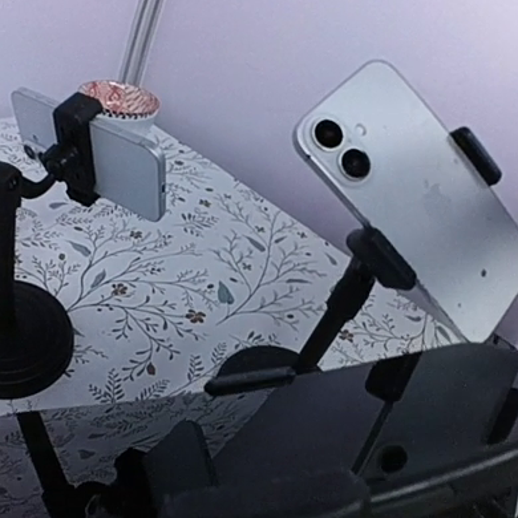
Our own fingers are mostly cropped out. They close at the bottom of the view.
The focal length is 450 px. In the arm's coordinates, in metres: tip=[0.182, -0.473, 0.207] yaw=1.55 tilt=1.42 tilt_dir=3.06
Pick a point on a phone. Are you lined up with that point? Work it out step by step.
Phone: at (372, 140)
Spot straight below the gripper: (273, 496)
Gap right in the picture ≈ 0.031 m
Gap up in the picture ≈ 0.152 m
Picture right, in the arm's axes = (cos(yaw), sin(yaw)) = (cos(1.55), sin(1.55)) = (0.021, 1.000)
Picture up, in the arm's axes = (-sin(yaw), cos(yaw)) = (-1.000, 0.021)
Move = gap right × picture right + gap up × picture up = 0.031 × (0.021, 1.000) + 0.152 × (-1.000, 0.021) = (-0.151, 0.034) m
Goal = tip + move = (0.182, -0.473) + (-0.151, 0.034) = (0.031, -0.439) m
Distance to move = √((-0.151)² + 0.034²) = 0.155 m
Lined up (within 0.02 m)? 0.155 ≥ 0.02, so no
